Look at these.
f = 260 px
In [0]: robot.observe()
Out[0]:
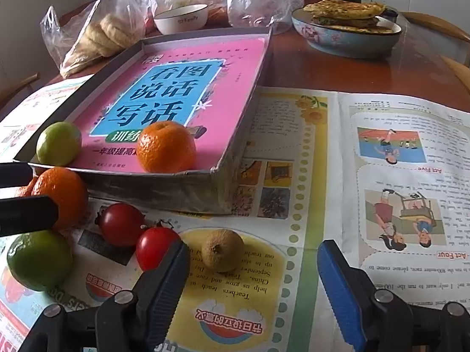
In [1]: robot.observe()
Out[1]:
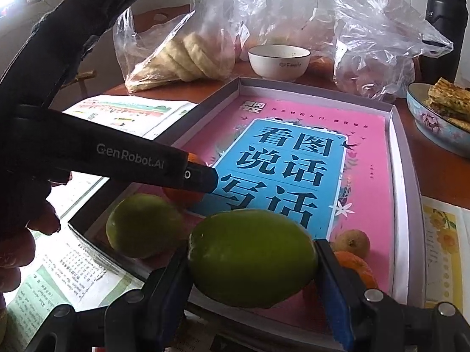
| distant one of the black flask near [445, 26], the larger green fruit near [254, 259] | the black flask |
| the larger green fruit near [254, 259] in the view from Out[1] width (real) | 2.0in |
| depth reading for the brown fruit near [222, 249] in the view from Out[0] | 5.1in |
